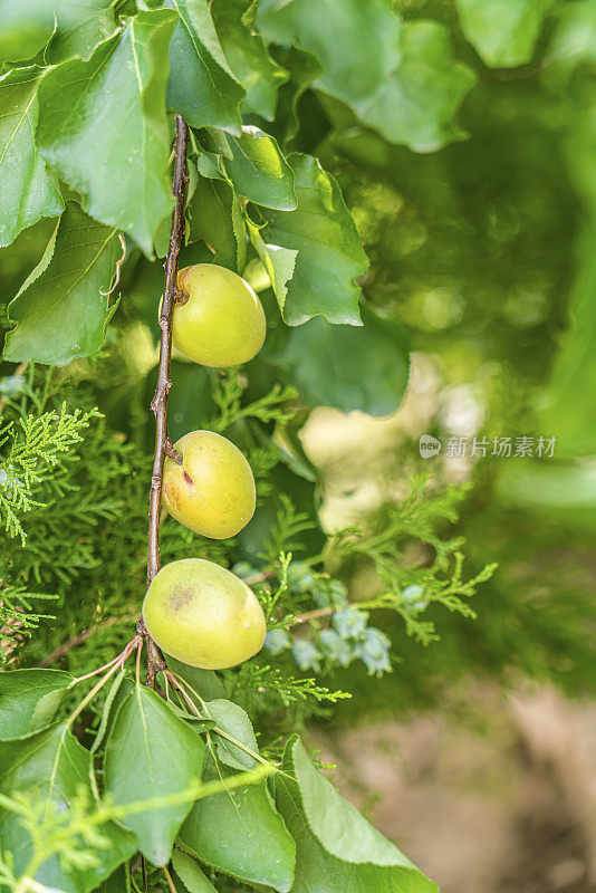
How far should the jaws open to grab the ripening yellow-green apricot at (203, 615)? 43 mm.
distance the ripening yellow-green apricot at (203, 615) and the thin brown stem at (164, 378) 87 mm.
